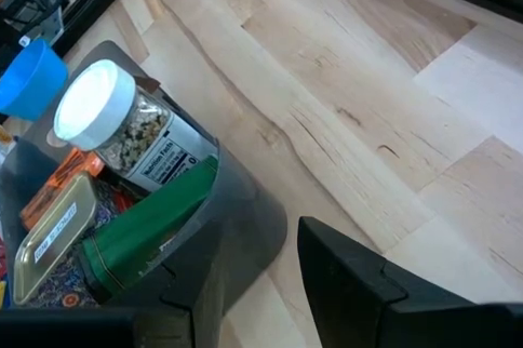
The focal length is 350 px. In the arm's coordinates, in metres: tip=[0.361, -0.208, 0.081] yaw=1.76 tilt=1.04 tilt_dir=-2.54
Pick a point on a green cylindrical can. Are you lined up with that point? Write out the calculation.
Green cylindrical can: at (150, 228)
Where the gripper would land, going straight down: (357, 293)
Gap right in the picture ≈ -0.062 m
Gap up in the picture ≈ 0.021 m
Picture right, in the arm's axes = (cos(yaw), sin(yaw)) = (cos(1.76), sin(1.76)) = (-0.188, 0.982)
Picture up, in the arm's axes = (-sin(yaw), cos(yaw)) = (-0.982, -0.188)
Move = gap right × picture right + gap up × picture up = -0.062 × (-0.188, 0.982) + 0.021 × (-0.982, -0.188) = (-0.009, -0.065) m
Goal = tip + move = (0.361, -0.208) + (-0.009, -0.065) = (0.352, -0.273) m
Length of the move = √((-0.009)² + (-0.065)²) = 0.066 m
Lined up (within 0.02 m)? 0.066 ≥ 0.02, so no
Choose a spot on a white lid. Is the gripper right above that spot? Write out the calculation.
White lid: at (111, 121)
Where the gripper would land, going straight down: (357, 293)
Gap right in the picture ≈ -0.067 m
Gap up in the picture ≈ 0.066 m
Picture right, in the arm's axes = (cos(yaw), sin(yaw)) = (cos(1.76), sin(1.76)) = (-0.188, 0.982)
Picture up, in the arm's axes = (-sin(yaw), cos(yaw)) = (-0.982, -0.188)
Move = gap right × picture right + gap up × picture up = -0.067 × (-0.188, 0.982) + 0.066 × (-0.982, -0.188) = (-0.052, -0.078) m
Goal = tip + move = (0.361, -0.208) + (-0.052, -0.078) = (0.309, -0.286) m
Length of the move = √((-0.052)² + (-0.078)²) = 0.094 m
Lined up (within 0.02 m)? 0.094 ≥ 0.02, so no
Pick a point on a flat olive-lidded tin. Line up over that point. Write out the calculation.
Flat olive-lidded tin: at (54, 239)
Where the gripper would land, going straight down: (357, 293)
Gap right in the picture ≈ -0.124 m
Gap up in the picture ≈ 0.027 m
Picture right, in the arm's axes = (cos(yaw), sin(yaw)) = (cos(1.76), sin(1.76)) = (-0.188, 0.982)
Picture up, in the arm's axes = (-sin(yaw), cos(yaw)) = (-0.982, -0.188)
Move = gap right × picture right + gap up × picture up = -0.124 × (-0.188, 0.982) + 0.027 × (-0.982, -0.188) = (-0.003, -0.127) m
Goal = tip + move = (0.361, -0.208) + (-0.003, -0.127) = (0.358, -0.335) m
Length of the move = √((-0.003)² + (-0.127)²) = 0.127 m
Already lined up (within 0.02 m)? 0.127 ≥ 0.02, so no
